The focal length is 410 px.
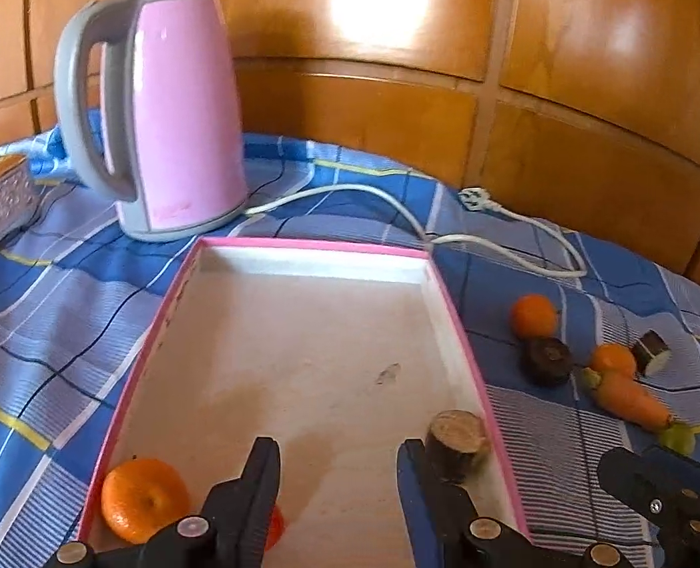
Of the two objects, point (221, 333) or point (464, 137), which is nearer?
point (221, 333)

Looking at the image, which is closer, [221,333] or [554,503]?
[554,503]

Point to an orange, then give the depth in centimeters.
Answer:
[143, 499], 13.1 centimeters

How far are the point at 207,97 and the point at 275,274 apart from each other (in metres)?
0.174

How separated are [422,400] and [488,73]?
40.7cm

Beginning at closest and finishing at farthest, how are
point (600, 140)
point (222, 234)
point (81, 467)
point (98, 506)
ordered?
1. point (98, 506)
2. point (81, 467)
3. point (222, 234)
4. point (600, 140)

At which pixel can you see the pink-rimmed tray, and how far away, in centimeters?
[450,319], 26.2 centimeters

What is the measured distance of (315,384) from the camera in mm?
236

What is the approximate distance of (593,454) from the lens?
216 mm

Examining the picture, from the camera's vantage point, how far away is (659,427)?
22.2 cm

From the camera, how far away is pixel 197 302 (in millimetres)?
280

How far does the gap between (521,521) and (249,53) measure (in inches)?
22.03

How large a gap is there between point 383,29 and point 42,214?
1.590ft

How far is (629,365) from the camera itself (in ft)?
0.850

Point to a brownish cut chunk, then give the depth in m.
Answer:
(457,444), 0.181 m

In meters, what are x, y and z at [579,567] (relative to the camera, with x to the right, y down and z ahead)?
(0.048, 0.055, 0.058)

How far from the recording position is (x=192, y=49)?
292 mm

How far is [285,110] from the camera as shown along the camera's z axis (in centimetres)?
50.4

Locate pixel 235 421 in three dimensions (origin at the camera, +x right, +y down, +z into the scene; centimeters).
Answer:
(-6.2, 7.3, 20.6)

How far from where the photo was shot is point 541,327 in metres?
0.284
